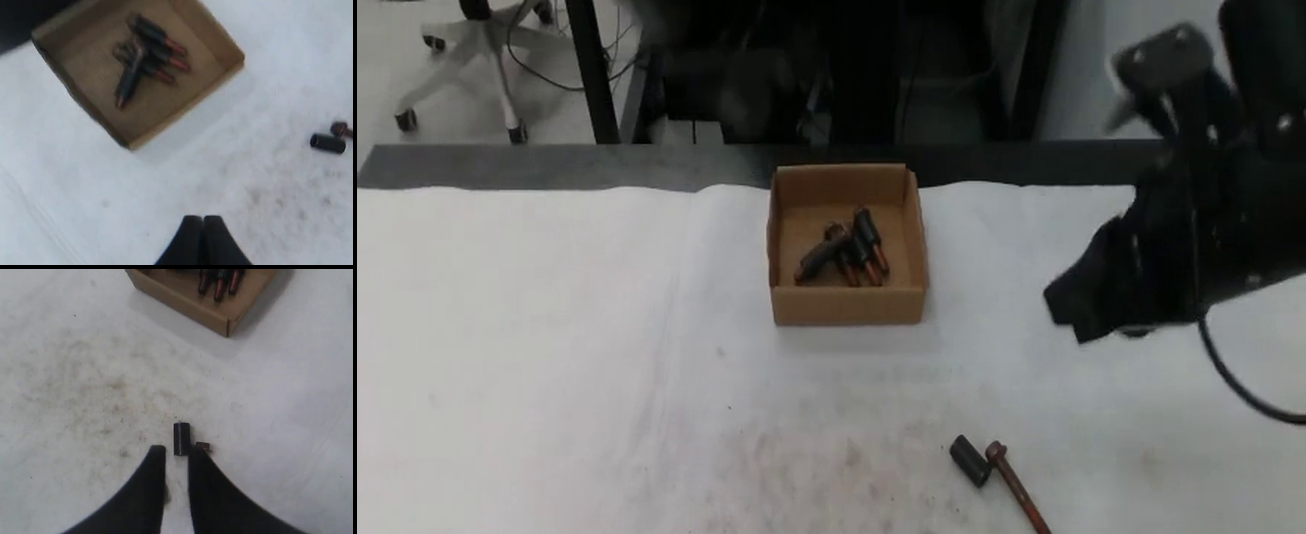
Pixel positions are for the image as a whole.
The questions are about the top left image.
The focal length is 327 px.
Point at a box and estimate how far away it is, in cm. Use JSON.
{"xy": [84, 74], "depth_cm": 36.0}
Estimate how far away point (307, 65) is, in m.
0.401
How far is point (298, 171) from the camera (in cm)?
37.6
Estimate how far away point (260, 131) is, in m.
0.377
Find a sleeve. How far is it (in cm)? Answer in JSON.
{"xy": [328, 142], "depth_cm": 37.2}
